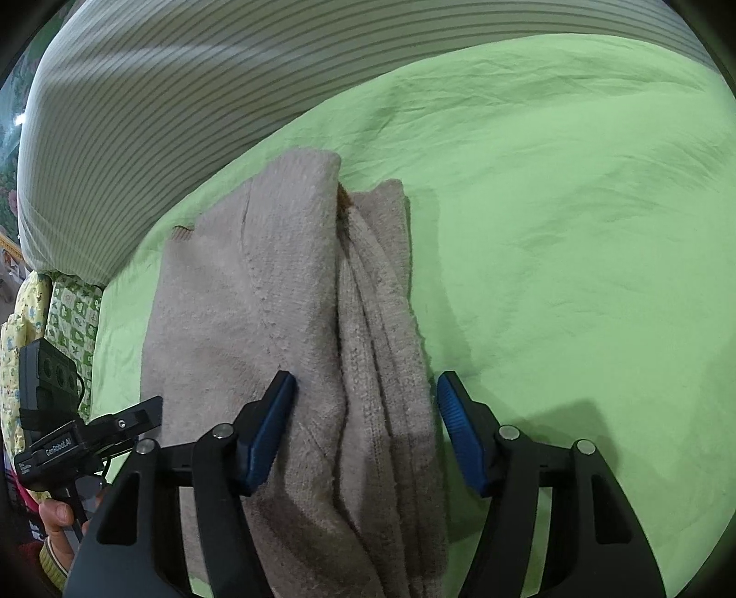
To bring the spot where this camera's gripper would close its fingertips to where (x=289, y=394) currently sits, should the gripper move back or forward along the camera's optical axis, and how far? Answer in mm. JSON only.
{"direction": "back", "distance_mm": 28}

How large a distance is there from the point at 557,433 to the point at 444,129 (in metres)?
0.183

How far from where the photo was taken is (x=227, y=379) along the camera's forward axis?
12.4 centimetres

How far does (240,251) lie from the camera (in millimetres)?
146

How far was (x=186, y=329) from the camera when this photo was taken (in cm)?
15.0

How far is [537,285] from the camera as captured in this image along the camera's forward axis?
105 mm

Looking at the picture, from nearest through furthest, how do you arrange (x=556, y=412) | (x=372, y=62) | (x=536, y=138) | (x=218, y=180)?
(x=556, y=412) < (x=536, y=138) < (x=372, y=62) < (x=218, y=180)

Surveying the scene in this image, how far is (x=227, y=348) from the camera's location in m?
0.133

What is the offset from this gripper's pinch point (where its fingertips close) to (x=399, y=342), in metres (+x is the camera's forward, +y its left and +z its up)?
(-0.016, -0.012, 0.021)

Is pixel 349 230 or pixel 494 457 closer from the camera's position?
pixel 494 457

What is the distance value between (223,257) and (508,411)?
0.556 ft

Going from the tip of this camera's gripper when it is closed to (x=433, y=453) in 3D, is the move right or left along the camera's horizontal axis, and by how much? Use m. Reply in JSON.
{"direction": "right", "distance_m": 0.026}

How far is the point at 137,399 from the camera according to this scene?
0.736 feet

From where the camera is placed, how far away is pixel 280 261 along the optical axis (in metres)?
0.126

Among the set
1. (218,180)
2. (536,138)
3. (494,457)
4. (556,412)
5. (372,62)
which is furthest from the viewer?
(218,180)

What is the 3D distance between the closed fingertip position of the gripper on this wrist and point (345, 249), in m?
0.063

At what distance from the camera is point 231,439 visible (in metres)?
0.069

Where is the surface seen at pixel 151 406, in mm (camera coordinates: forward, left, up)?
(151, 155, -74)

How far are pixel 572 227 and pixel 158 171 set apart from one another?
374mm

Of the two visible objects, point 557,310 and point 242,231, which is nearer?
point 557,310

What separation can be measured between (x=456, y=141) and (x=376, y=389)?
15.2cm

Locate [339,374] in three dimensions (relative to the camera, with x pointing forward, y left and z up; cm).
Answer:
(10.9, 1.0, -2.8)

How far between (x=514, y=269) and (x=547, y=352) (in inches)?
1.56

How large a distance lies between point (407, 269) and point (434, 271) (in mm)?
13

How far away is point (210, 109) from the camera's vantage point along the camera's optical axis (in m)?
0.186

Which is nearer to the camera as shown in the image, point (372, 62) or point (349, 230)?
point (349, 230)

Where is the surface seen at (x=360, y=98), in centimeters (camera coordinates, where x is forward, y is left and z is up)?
(18.3, 0.4, 16.5)
